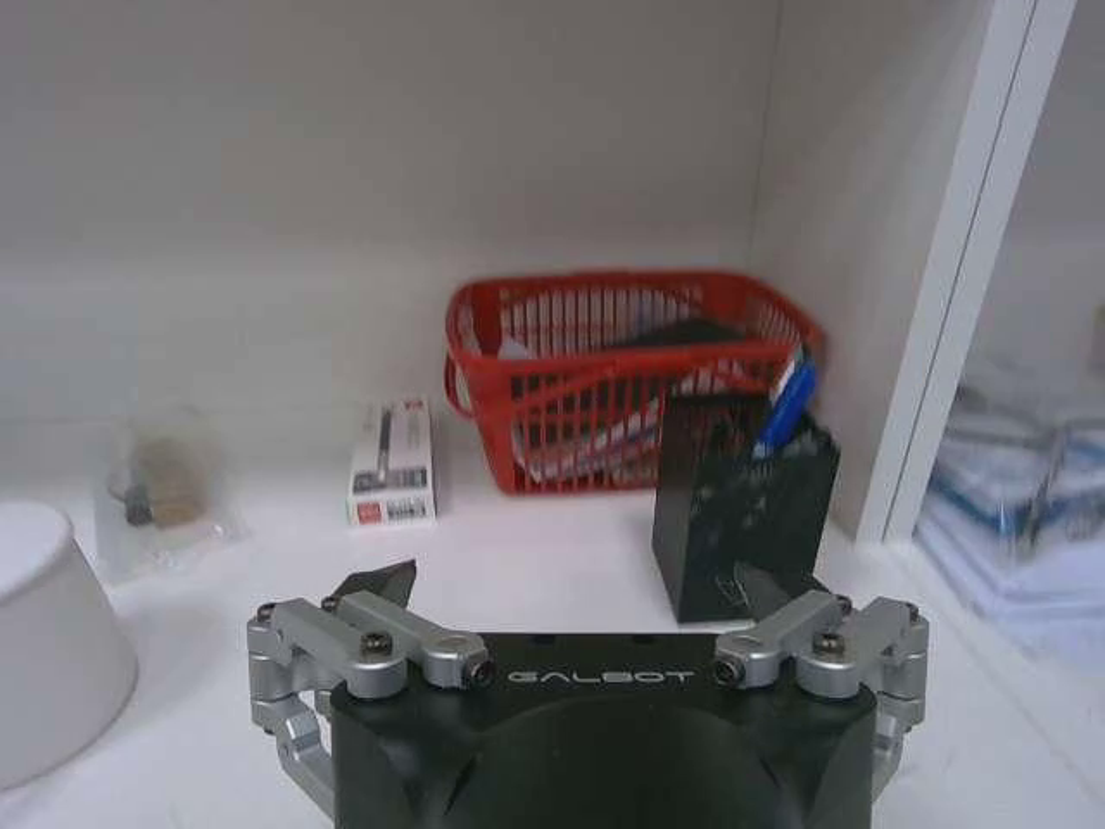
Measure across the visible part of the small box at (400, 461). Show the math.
Real span ≈ 5.8 cm
Opposite edges: (351, 463), (432, 461)
Span in pixels = sqrt((432 - 351)^2 + (463 - 461)^2) = 81 px
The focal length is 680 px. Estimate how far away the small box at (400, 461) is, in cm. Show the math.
Distance from the camera = focal length * real span / span in pixels = 680 * 5.8 / 81 = 48.7 cm
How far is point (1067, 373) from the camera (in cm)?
65.7
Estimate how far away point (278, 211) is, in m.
0.530
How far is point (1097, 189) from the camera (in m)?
0.578
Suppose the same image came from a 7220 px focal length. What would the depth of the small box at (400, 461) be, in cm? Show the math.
Distance from the camera = focal length * real span / span in pixels = 7220 * 5.8 / 81 = 517.0 cm
